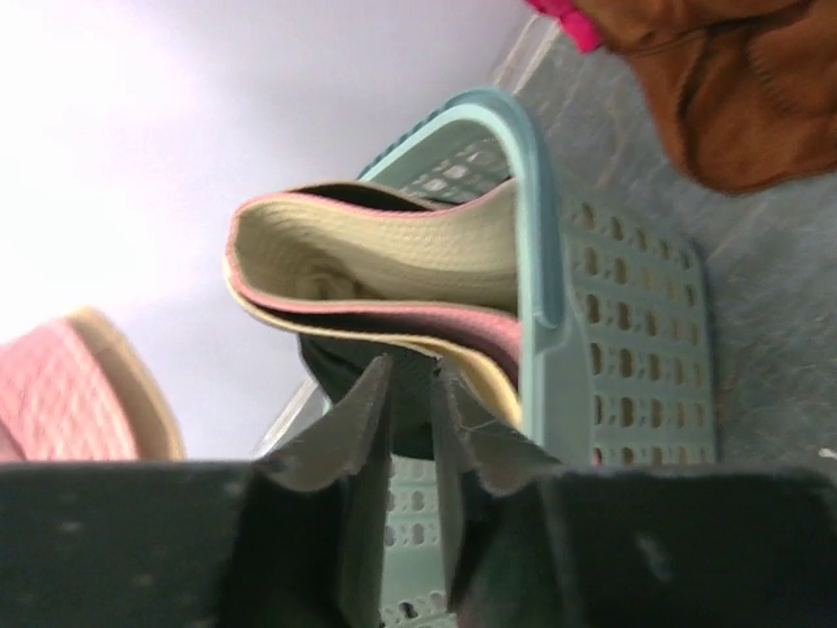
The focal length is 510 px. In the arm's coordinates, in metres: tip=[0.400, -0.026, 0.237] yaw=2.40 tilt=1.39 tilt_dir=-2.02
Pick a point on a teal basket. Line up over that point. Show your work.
Teal basket: pixel (611, 297)
Where the gripper would land: (779, 422)
Gap right in the image ≈ -0.013 m
Gap up in the image ≈ 0.051 m
Image right, in the arm's axes = (cos(yaw), sin(yaw)) = (cos(2.40), sin(2.40)) = (-0.737, 0.675)
Image up, in the arm's axes = (-sin(yaw), cos(yaw)) = (-0.675, -0.737)
Move = gap right × image right + gap up × image up = -0.013 × (-0.737, 0.675) + 0.051 × (-0.675, -0.737) = (-0.025, -0.046) m
New position = tip + move = (0.400, -0.026) + (-0.025, -0.046) = (0.375, -0.072) m
Distance to move = √((-0.025)² + (-0.046)²) = 0.052 m
Lined up before the move (within 0.02 m)? 0.052 ≥ 0.02, so no
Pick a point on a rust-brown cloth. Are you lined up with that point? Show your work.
Rust-brown cloth: pixel (736, 75)
Where the gripper would land: (779, 422)
Gap right in the image ≈ 0.030 m (measured in the arm's xy plane; from this camera angle, the point appears left of the landing spot)
Gap up in the image ≈ 0.191 m
Image right, in the arm's axes = (cos(yaw), sin(yaw)) = (cos(2.40), sin(2.40)) = (-0.737, 0.675)
Image up, in the arm's axes = (-sin(yaw), cos(yaw)) = (-0.675, -0.737)
Move = gap right × image right + gap up × image up = 0.030 × (-0.737, 0.675) + 0.191 × (-0.675, -0.737) = (-0.151, -0.121) m
New position = tip + move = (0.400, -0.026) + (-0.151, -0.121) = (0.249, -0.147) m
Distance to move = √((-0.151)² + (-0.121)²) = 0.193 m
Lined up (within 0.02 m)? 0.193 ≥ 0.02, so no
